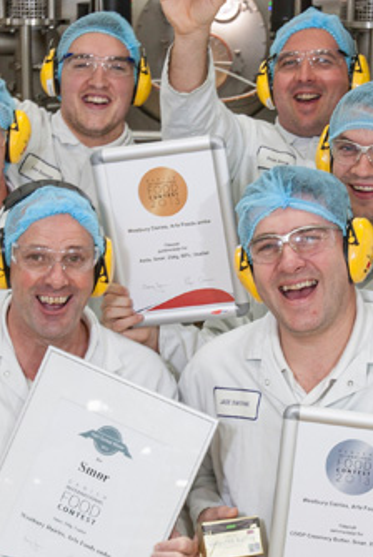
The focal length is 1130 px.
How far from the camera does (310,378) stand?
183 cm

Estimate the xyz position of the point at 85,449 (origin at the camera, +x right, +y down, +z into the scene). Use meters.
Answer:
(-0.15, 0.26, 1.70)

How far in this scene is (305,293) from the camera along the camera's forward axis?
177 centimetres

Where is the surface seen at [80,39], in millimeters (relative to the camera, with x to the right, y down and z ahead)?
(-240, -544, 2561)

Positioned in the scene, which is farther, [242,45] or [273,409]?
[242,45]

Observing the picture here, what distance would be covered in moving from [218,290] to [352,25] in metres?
1.96

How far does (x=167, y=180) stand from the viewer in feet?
6.96

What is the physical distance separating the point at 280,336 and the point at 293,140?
37.9 inches

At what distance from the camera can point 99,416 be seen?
1.70 meters

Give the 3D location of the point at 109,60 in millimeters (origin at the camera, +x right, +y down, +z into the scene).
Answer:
(-174, -491, 2544)

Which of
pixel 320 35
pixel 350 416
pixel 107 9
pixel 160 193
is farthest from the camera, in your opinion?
pixel 107 9

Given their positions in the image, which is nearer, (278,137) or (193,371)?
(193,371)

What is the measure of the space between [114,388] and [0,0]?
2.85 metres

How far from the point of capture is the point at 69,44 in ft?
8.47

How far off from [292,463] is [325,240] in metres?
0.35

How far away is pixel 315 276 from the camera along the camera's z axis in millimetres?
1763

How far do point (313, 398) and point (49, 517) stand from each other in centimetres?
45

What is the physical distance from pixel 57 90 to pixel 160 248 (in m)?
0.75

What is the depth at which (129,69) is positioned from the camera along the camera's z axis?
2.58 meters

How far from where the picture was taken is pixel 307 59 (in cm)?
262

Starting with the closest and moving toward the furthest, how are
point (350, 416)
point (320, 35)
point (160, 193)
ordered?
1. point (350, 416)
2. point (160, 193)
3. point (320, 35)

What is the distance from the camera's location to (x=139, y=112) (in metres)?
4.95

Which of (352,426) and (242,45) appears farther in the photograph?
(242,45)
